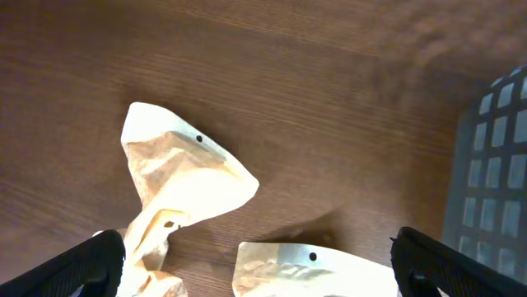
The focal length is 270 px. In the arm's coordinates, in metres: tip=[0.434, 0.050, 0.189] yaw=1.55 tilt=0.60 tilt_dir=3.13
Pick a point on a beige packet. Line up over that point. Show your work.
Beige packet: at (194, 184)
Going straight down, the gripper lands at: (264, 205)
Gap right in the image: about -0.065 m
Gap up in the image: about 0.022 m
Image right, in the arm's axes = (cos(yaw), sin(yaw)) = (cos(1.55), sin(1.55)) = (0.021, 1.000)
Image up, in the arm's axes = (-sin(yaw), cos(yaw)) = (-1.000, 0.021)
Move = gap right * image right + gap up * image up = -0.065 * (0.021, 1.000) + 0.022 * (-1.000, 0.021) = (-0.023, -0.065) m
New position = tip + move = (0.434, 0.050) + (-0.023, -0.065) = (0.411, -0.015) m
Length of the move = sqrt((-0.023)^2 + (-0.065)^2) = 0.069 m
Already lined up (within 0.02 m)? 0.069 >= 0.02, so no
